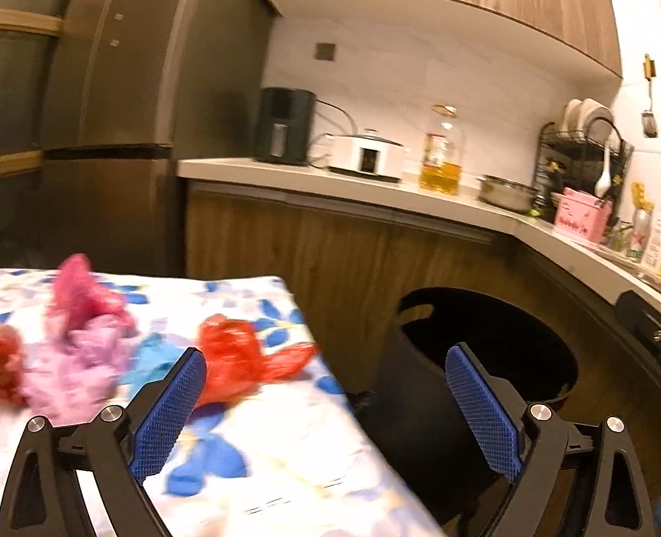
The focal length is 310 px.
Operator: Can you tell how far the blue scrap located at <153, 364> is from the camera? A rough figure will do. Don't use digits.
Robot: eight inches
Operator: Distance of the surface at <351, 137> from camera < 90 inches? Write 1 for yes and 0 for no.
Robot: 1
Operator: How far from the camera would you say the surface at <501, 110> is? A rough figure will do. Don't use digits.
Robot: forty-three inches
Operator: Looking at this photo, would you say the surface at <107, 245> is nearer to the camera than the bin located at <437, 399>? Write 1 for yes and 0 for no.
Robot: 0
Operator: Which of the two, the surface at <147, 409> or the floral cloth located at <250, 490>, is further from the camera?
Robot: the floral cloth located at <250, 490>
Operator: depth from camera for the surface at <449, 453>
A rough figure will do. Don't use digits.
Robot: nine inches
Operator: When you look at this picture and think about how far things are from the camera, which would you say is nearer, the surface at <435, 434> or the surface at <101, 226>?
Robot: the surface at <435, 434>
